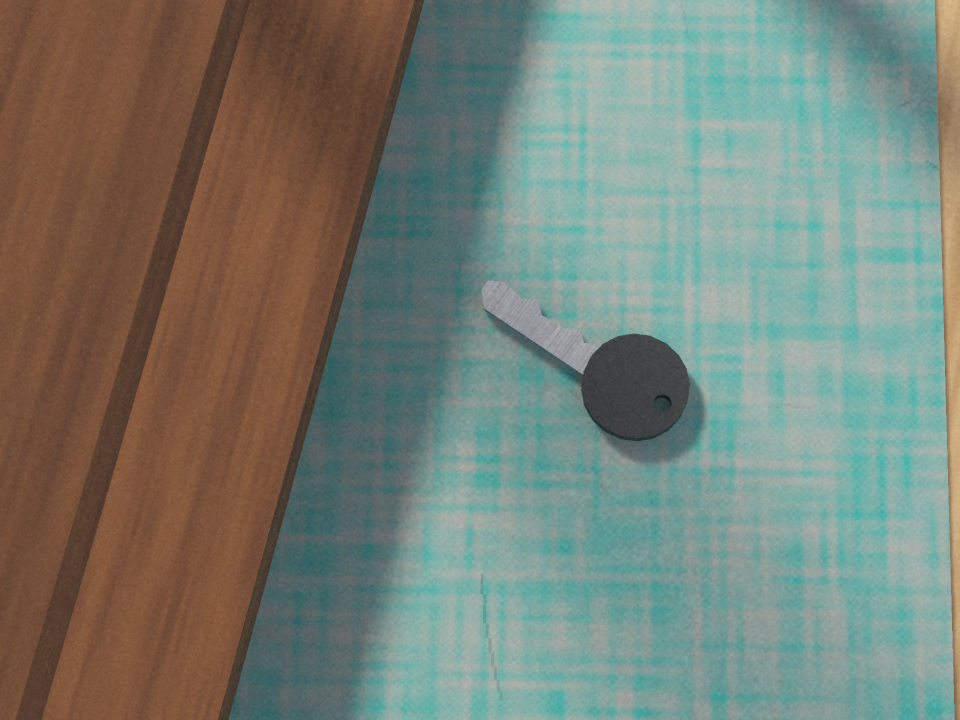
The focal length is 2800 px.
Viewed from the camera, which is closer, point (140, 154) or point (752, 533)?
point (140, 154)

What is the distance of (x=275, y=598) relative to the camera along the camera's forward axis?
59.4cm

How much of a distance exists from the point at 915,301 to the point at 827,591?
0.068m

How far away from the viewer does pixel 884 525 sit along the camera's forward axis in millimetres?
598

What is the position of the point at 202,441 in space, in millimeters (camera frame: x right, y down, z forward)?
(-58, 17, 585)

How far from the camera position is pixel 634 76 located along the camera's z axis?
24.64 inches

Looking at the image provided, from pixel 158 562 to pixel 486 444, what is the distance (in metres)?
0.076

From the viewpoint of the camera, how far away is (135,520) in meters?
0.580

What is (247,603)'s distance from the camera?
57.5cm

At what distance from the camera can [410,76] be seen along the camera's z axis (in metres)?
0.626

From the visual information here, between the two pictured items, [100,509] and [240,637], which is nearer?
[100,509]

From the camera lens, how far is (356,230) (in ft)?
1.989

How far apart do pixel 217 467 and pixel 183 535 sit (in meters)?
0.016

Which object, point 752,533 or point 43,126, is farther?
point 752,533

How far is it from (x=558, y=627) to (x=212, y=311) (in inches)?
3.90

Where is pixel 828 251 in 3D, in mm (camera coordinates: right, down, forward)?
(76, -24, 615)

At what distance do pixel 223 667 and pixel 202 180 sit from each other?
0.345 ft

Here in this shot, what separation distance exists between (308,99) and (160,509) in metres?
0.095

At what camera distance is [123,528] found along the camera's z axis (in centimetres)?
58.0

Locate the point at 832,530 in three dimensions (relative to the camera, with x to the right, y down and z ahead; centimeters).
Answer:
(7.5, 3.6, 59.8)

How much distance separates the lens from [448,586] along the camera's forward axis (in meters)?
0.595
